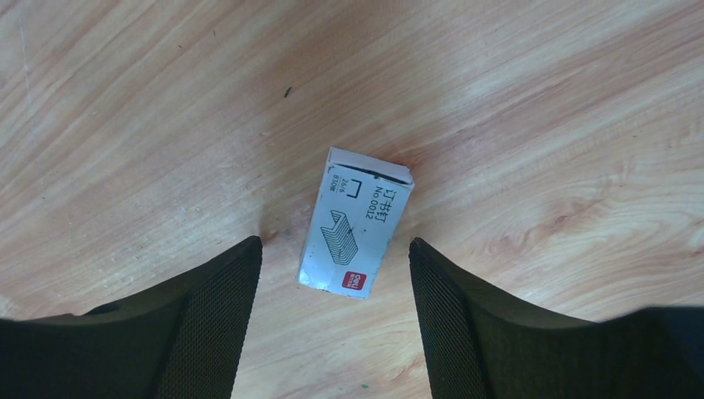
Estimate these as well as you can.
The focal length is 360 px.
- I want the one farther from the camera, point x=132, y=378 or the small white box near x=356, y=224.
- the small white box near x=356, y=224
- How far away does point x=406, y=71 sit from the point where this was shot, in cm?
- 12.1 centimetres
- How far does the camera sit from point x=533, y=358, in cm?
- 5.2 centimetres
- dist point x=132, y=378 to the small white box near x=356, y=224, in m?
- 0.082 metres
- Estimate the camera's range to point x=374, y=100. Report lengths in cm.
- 12.6 centimetres
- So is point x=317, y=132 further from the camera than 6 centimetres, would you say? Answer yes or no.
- yes
